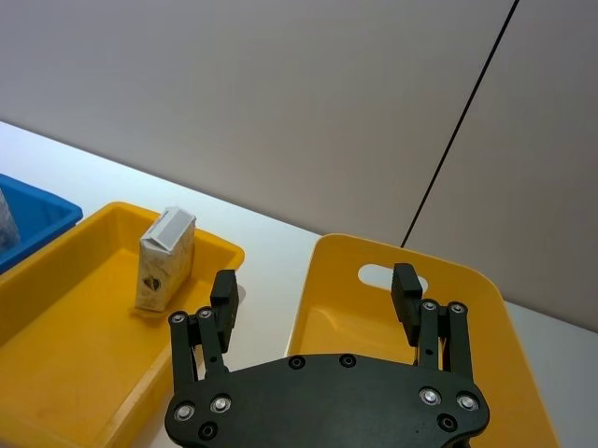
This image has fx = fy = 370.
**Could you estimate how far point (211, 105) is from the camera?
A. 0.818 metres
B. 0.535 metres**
B

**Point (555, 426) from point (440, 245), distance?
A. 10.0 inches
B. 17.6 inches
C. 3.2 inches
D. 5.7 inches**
A

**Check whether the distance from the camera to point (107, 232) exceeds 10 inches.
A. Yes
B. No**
A

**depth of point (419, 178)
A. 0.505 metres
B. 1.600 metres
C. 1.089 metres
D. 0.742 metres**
A

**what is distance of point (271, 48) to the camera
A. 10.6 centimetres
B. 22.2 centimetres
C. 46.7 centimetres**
C

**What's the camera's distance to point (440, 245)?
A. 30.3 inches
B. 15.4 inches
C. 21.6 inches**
C

